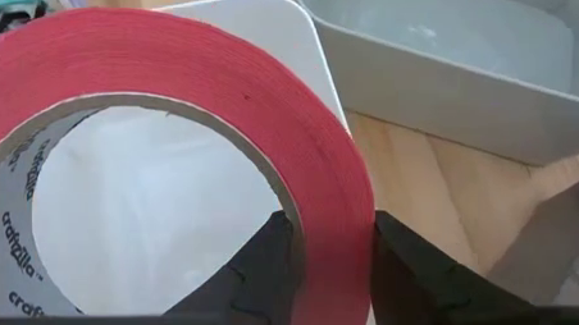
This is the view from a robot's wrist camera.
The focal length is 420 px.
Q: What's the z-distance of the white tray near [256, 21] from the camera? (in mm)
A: 190 mm
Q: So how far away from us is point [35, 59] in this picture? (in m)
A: 0.089 m
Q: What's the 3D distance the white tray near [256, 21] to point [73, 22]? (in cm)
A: 11.2 cm
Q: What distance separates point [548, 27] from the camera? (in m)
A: 0.290 m
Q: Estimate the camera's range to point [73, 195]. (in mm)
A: 229 mm
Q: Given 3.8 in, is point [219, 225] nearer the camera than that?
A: no
